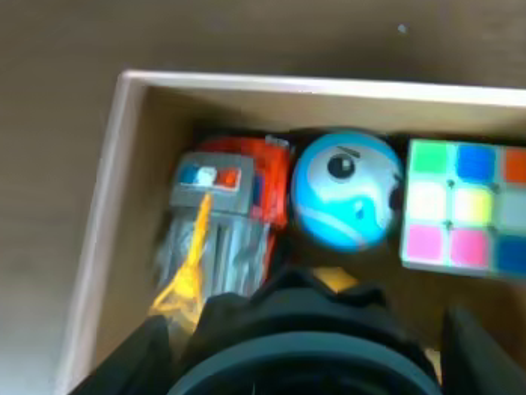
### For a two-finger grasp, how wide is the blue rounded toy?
Just about 4.7 cm.

